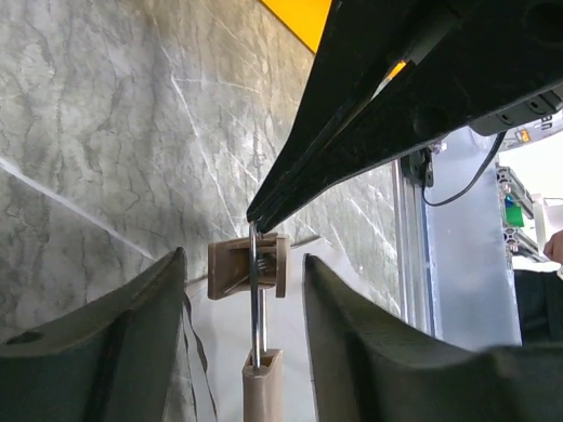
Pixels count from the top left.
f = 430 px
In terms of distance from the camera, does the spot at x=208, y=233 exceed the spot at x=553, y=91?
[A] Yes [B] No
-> [A]
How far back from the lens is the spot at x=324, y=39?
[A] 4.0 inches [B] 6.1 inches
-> [A]
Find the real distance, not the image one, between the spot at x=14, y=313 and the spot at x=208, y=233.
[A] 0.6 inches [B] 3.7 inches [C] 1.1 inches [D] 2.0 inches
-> [B]
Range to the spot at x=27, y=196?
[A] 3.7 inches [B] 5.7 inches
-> [B]
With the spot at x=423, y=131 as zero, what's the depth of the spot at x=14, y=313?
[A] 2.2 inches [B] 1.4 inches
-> [B]
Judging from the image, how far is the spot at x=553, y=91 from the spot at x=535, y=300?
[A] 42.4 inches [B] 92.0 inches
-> [A]
